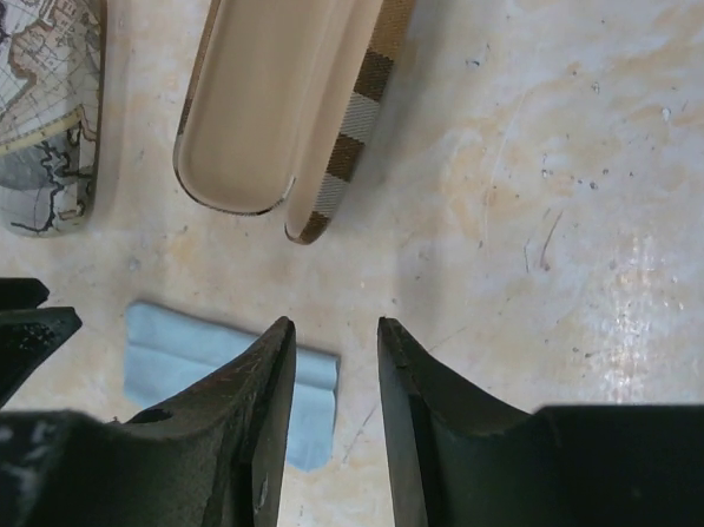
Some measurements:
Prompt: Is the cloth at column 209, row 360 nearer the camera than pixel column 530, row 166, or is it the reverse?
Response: pixel column 530, row 166

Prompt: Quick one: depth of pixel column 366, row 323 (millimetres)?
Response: ~239 mm

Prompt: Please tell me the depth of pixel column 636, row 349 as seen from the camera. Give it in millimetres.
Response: ~201 mm

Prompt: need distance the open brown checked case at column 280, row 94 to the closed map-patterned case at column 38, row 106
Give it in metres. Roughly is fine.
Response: ~0.14 m

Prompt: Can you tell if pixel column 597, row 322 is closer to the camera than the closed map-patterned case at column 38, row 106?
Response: yes

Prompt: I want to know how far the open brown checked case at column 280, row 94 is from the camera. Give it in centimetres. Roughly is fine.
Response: ~24 cm

